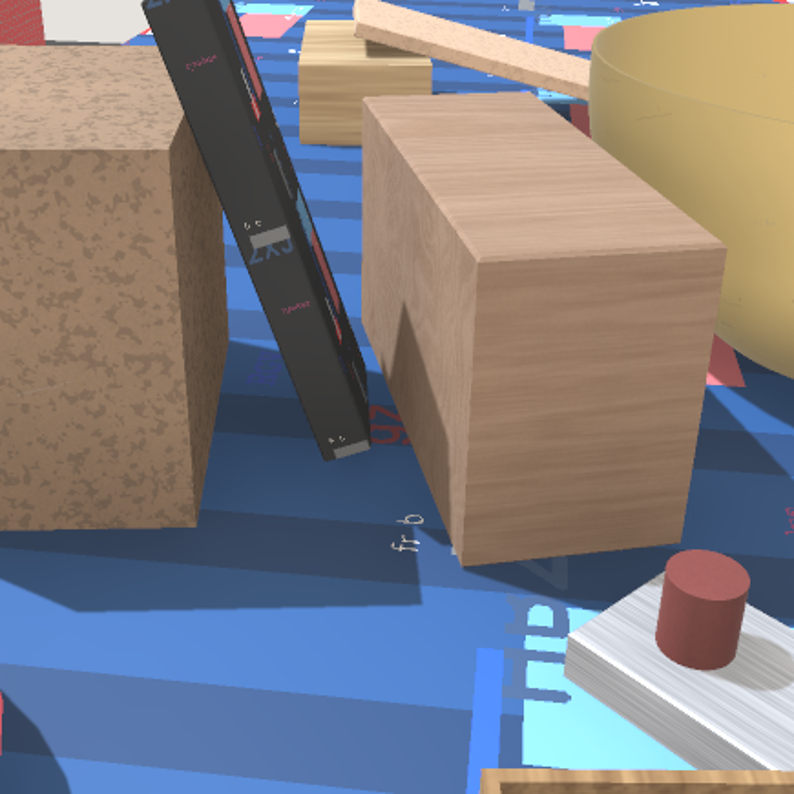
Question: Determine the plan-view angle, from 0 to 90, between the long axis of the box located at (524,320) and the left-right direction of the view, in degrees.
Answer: 79°

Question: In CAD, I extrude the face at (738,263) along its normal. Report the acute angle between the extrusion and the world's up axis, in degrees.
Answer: 67°

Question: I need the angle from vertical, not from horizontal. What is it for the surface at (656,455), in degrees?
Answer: 0°

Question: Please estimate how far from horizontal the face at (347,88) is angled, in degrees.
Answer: 90°

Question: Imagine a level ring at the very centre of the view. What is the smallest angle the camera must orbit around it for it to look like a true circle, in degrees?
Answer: 61°

